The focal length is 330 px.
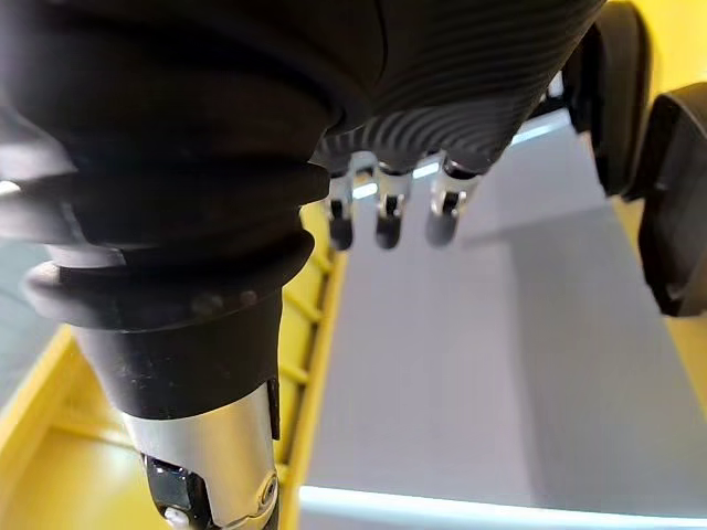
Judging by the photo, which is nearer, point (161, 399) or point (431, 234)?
point (161, 399)

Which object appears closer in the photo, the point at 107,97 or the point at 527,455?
the point at 107,97

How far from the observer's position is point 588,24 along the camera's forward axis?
0.071m

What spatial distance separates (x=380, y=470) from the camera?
89.8cm

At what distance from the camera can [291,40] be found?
0.146ft

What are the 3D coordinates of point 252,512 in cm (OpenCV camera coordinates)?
(-2.7, 6.8, 9.7)

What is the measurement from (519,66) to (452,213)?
0.313 ft

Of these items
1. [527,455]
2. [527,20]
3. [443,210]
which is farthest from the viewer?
[527,455]

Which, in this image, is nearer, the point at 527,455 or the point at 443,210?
the point at 443,210

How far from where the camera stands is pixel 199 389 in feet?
0.228

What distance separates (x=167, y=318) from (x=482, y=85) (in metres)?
0.083

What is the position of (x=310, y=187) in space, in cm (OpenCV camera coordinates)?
(-0.8, -2.0, 7.1)

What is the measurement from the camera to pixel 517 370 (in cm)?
87.9

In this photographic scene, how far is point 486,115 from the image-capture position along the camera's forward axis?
8.7 cm

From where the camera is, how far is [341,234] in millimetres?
177

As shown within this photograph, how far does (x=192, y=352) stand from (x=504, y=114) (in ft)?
0.311

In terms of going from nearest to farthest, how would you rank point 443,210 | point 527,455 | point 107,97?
point 107,97 → point 443,210 → point 527,455

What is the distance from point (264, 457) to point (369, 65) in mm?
99

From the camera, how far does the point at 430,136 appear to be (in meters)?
0.097

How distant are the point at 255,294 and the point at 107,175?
0.029 m

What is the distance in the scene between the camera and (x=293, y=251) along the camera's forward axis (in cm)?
7.1

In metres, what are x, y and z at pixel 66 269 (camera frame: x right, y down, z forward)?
(-0.047, -0.002, 0.055)
